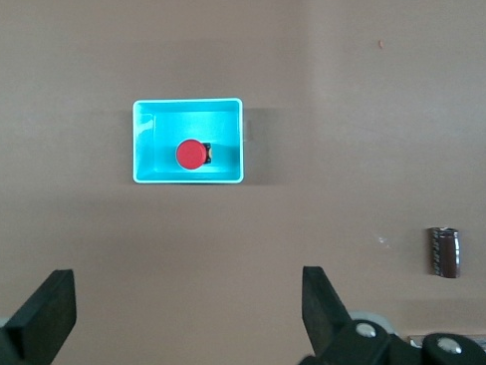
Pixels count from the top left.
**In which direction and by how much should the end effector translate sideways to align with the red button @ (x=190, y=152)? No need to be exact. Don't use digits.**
Left: two centimetres

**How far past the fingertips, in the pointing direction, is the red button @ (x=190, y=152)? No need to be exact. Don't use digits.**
Thirty-three centimetres

